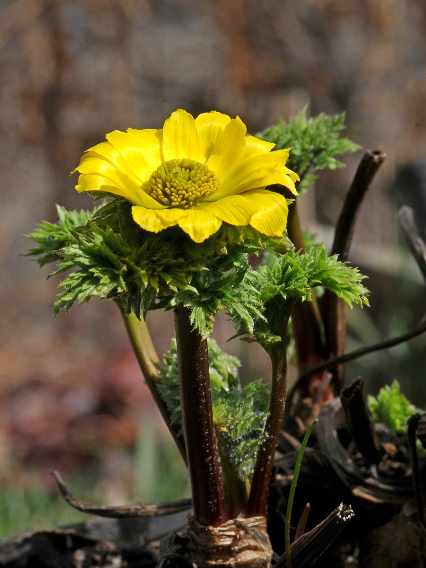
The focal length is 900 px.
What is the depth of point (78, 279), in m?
0.193
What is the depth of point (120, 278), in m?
0.190
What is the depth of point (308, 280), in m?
0.212
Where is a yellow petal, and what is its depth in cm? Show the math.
Pixel: (111, 182)
Opposite edges: (77, 167), (163, 207)
Apparent span = sqrt((163 - 77)^2 + (207 - 167)^2) = 95 px
Real span ≈ 2.1 cm
Depth = focal length * real span / apparent span = 900 * 2.1 / 95 = 19.9 cm
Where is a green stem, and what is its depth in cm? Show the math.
Pixel: (198, 423)
Opposite edges: (181, 306), (212, 525)
Apparent span = sqrt((212 - 181)^2 + (525 - 306)^2) = 221 px
Real span ≈ 5.4 cm
Depth = focal length * real span / apparent span = 900 * 5.4 / 221 = 22.0 cm
